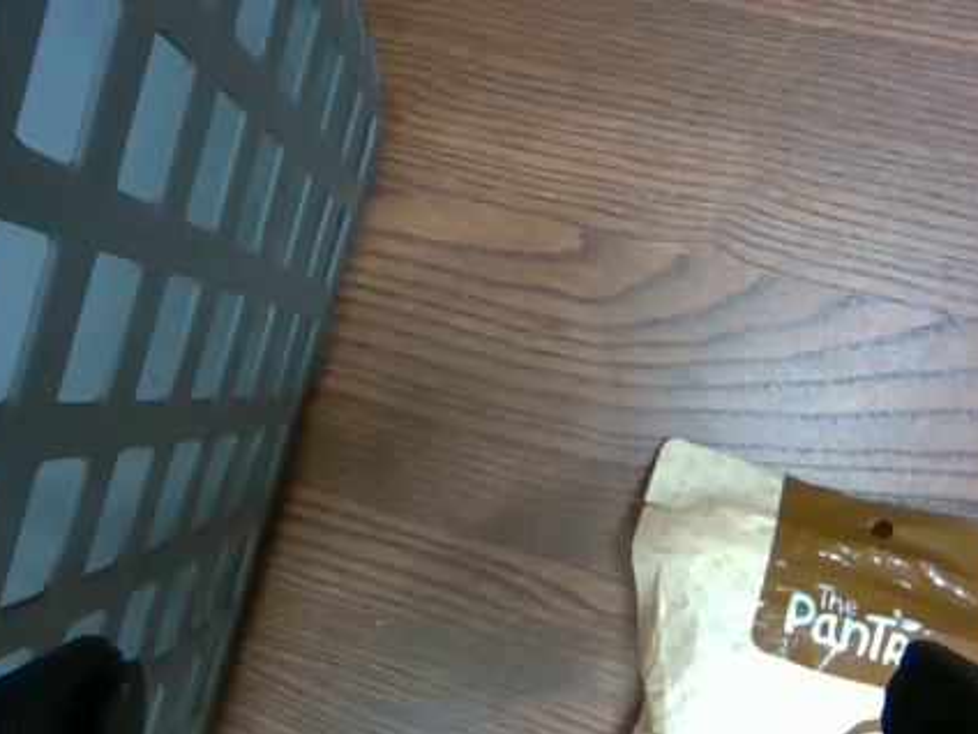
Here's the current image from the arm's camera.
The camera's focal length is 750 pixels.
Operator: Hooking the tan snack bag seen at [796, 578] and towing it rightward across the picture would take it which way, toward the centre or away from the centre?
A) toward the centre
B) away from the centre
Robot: B
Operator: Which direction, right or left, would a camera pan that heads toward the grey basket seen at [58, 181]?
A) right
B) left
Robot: B
